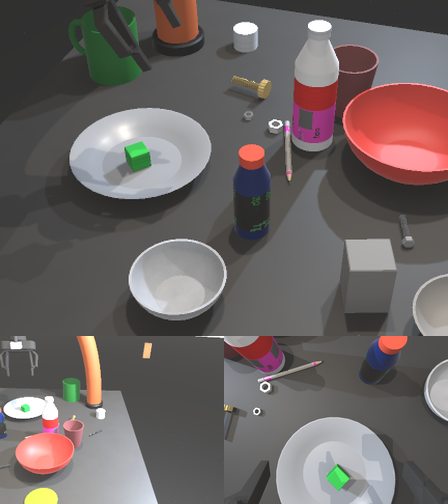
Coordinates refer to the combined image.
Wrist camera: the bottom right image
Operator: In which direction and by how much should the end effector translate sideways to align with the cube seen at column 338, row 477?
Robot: Estimate: 0.6 inches to the right.
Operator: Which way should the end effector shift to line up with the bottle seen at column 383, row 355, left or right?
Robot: The bottle seen at column 383, row 355? right.
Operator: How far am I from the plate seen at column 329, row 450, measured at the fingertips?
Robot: 7.7 inches away.
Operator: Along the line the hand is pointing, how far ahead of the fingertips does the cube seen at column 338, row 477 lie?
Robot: The cube seen at column 338, row 477 is 5.0 inches ahead.
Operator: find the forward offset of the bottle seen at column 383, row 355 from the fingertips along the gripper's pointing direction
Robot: Around 5.3 inches forward.
